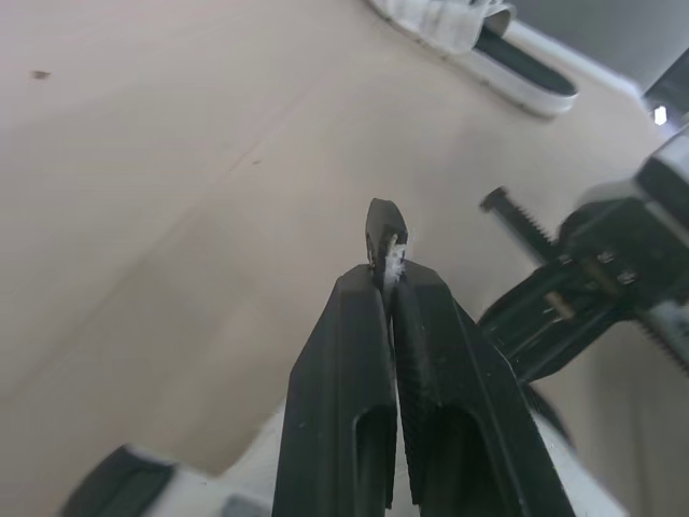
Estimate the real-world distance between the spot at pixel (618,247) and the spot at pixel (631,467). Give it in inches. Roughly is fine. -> Approx. 4 in
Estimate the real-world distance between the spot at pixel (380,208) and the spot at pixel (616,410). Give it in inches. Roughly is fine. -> Approx. 7 in
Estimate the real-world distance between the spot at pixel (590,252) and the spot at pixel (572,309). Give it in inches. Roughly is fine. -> Approx. 1 in
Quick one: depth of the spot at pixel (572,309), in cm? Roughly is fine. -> Approx. 16 cm
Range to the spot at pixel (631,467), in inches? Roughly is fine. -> Approx. 7 in
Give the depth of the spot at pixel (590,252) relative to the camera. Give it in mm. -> Approx. 157 mm
